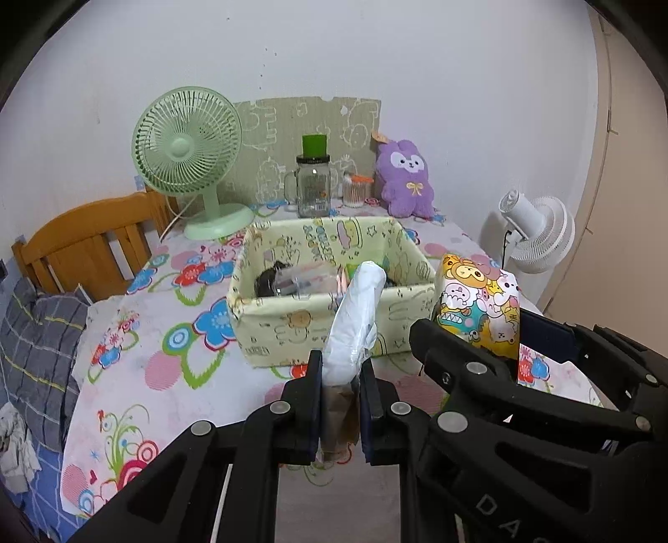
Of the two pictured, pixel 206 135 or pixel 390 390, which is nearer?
pixel 390 390

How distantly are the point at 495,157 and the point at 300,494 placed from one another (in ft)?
3.15

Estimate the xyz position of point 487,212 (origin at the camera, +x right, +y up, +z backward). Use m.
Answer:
(0.545, 0.285, -0.782)

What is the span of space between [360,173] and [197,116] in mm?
451

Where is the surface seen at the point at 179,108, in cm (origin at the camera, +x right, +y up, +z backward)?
(-26.0, 30.2, -28.2)

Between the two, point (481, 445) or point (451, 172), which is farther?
point (451, 172)

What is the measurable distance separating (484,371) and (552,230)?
813 mm

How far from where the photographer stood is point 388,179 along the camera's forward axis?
0.57m

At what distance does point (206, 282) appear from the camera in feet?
1.23

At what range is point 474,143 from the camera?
614 mm

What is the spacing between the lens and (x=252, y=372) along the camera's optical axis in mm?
257

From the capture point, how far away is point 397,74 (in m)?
0.47

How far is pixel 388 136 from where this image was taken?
0.58 metres

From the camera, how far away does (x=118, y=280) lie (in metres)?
0.65

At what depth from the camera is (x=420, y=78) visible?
0.48 meters

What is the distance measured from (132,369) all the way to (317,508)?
27.0 cm

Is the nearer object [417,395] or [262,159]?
[417,395]
